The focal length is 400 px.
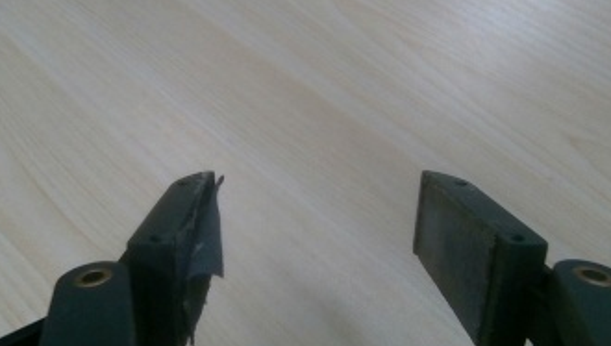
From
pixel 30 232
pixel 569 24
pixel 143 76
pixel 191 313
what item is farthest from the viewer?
pixel 569 24

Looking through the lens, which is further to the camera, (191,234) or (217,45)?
(217,45)

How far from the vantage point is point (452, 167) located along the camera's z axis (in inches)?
7.53

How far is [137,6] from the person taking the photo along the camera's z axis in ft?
0.716

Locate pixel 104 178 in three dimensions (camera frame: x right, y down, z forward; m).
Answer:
(-0.087, 0.002, 0.169)

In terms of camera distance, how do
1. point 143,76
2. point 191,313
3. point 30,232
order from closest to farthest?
point 191,313 < point 30,232 < point 143,76

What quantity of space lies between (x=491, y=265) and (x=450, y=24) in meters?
0.197

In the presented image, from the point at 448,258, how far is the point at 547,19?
22.1 centimetres

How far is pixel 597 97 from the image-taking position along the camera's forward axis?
0.722 ft

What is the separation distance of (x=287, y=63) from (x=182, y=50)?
0.183 feet

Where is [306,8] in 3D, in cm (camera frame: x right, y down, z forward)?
(0.0, -9.4, 23.0)

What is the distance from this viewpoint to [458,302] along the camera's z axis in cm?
8.6

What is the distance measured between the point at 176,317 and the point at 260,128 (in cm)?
13.0

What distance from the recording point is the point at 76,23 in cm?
20.8

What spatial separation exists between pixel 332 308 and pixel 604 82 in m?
0.195

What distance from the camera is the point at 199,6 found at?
8.77 inches

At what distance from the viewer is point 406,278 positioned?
164 mm

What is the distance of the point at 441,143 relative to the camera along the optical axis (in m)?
0.196

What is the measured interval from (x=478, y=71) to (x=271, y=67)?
0.364 ft

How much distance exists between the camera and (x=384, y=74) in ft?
0.699

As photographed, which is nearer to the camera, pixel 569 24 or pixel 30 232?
pixel 30 232

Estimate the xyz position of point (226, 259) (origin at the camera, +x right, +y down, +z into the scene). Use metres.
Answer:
(-0.032, 0.035, 0.160)
